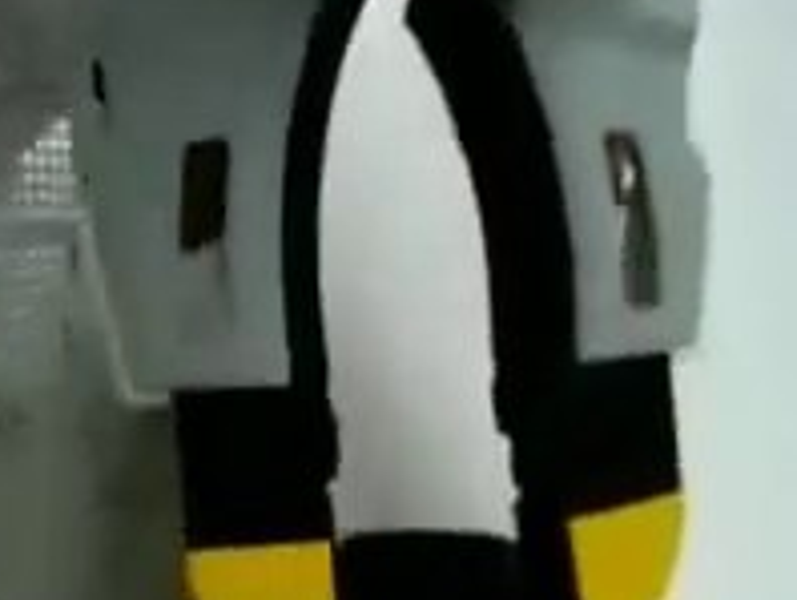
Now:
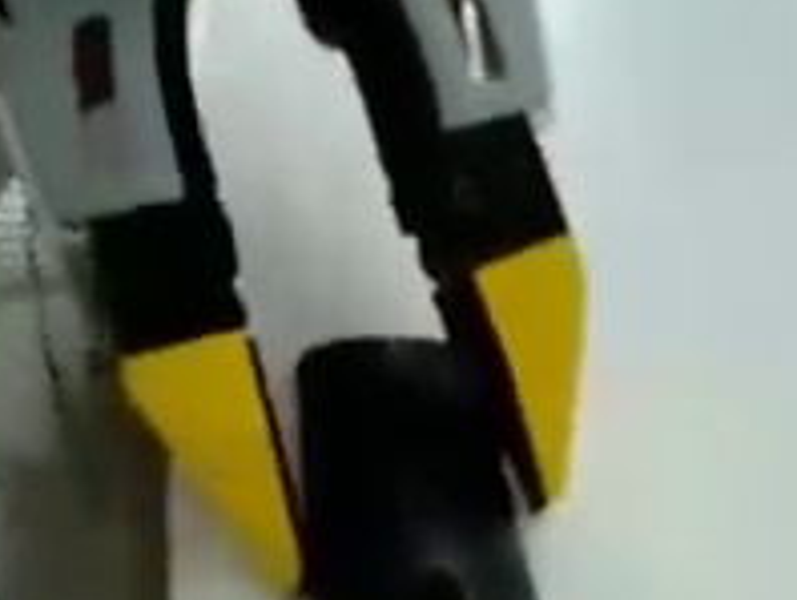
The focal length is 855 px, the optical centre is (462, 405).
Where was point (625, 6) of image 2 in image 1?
[717, 102]
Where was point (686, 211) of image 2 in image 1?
[752, 361]
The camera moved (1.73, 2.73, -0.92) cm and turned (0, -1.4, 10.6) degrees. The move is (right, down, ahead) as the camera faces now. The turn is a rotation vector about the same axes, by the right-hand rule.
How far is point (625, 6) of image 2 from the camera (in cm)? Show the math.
Match in image 1: (717, 102)
Lens distortion: too large to triangulate
Depth ≈ 32.1 cm
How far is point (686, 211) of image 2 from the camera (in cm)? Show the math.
Match in image 1: (752, 361)
Lens distortion: too large to triangulate
Depth ≈ 22.6 cm
